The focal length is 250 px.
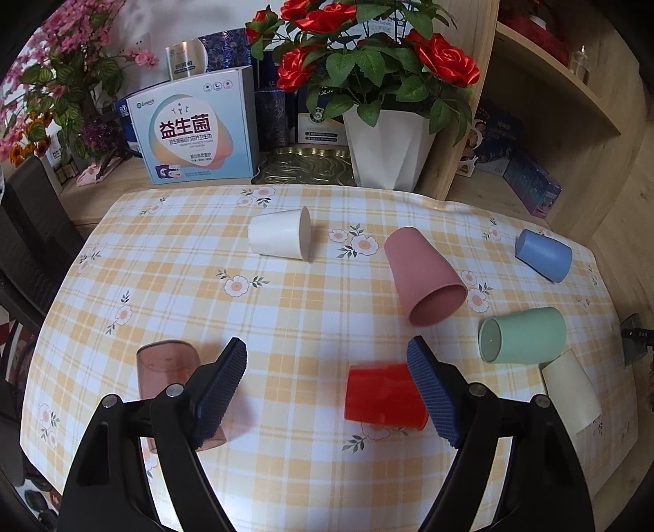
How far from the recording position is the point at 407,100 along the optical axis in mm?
235

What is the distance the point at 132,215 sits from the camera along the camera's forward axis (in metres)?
0.37

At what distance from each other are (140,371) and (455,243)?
437mm

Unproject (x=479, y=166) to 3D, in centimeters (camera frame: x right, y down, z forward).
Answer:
(45.8, -31.2, 59.6)

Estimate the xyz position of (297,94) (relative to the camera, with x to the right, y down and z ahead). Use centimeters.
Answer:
(-6.5, -42.0, 48.8)

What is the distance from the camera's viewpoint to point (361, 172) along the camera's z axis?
0.42 m

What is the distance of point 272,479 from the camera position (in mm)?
163

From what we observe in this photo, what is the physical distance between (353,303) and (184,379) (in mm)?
194

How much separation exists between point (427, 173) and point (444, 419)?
452 mm

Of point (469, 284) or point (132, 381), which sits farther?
point (469, 284)

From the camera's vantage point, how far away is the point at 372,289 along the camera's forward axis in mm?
298

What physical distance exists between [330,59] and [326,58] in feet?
0.12

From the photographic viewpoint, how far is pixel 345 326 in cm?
26.6

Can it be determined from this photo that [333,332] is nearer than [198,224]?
Yes

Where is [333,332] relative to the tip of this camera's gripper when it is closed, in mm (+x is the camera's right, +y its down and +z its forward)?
(9, 29, 131)

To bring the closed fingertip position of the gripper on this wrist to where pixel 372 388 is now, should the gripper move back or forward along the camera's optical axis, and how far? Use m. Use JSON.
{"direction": "forward", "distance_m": 0.047}

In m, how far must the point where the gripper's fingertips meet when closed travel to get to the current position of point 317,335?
0.13

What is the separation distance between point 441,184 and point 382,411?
365 millimetres

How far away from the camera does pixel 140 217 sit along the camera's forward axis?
368mm

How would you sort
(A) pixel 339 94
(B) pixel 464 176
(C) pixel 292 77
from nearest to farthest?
(C) pixel 292 77, (A) pixel 339 94, (B) pixel 464 176

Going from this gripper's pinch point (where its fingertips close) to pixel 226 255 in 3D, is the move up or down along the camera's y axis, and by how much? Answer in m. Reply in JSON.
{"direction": "up", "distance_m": 0.056}

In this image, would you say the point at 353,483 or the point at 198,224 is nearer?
the point at 353,483

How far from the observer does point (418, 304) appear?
0.904 feet

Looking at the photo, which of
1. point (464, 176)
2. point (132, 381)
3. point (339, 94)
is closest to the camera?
point (132, 381)

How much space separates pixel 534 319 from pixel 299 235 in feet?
0.94

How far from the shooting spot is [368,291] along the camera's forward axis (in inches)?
11.63

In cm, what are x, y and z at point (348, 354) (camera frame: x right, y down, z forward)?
(2.4, 8.4, 24.6)
